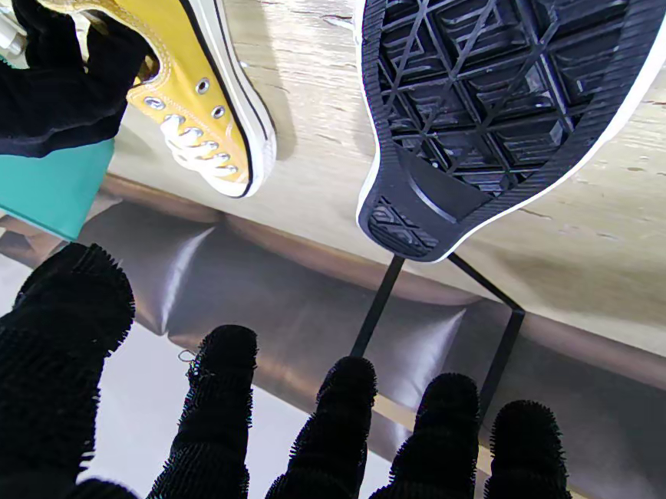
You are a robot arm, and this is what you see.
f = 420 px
### Which is farther out, the spot at [519, 251] or the spot at [580, 159]?
the spot at [519, 251]

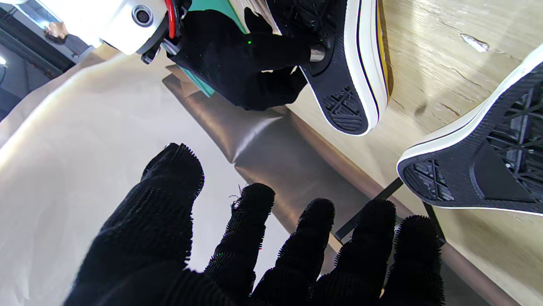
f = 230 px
### Which is farther out, the spot at [369, 34] or the spot at [134, 168]?
the spot at [134, 168]

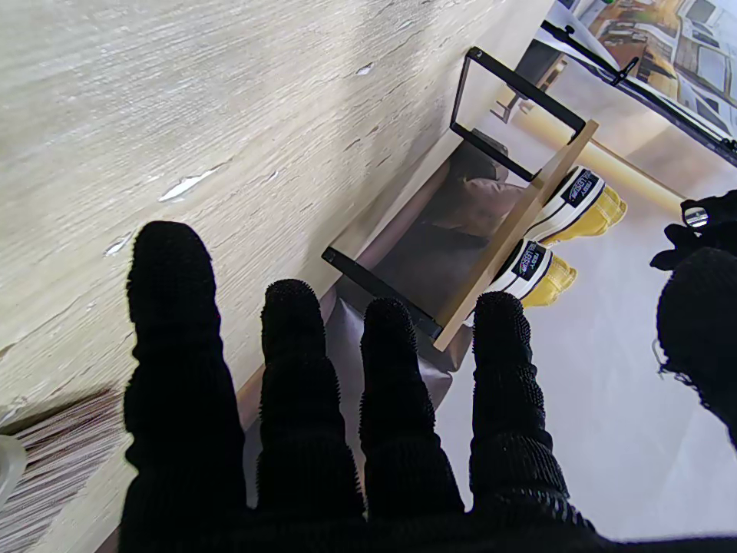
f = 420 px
### Which is farther out, the spot at [393, 48] or the spot at [52, 422]?
the spot at [393, 48]

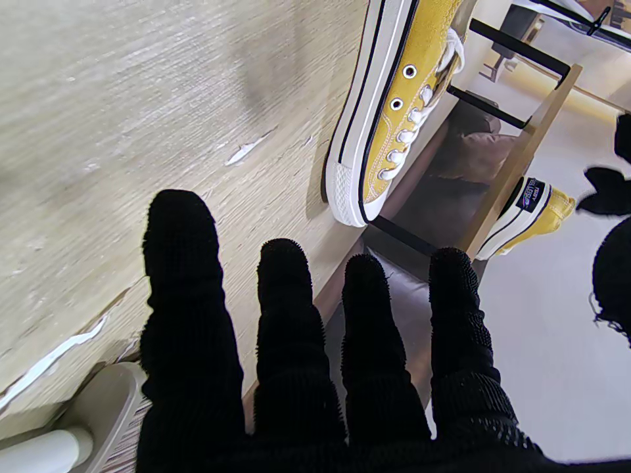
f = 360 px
### Which is farther out, the spot at [374, 171] or the spot at [592, 133]?
the spot at [592, 133]

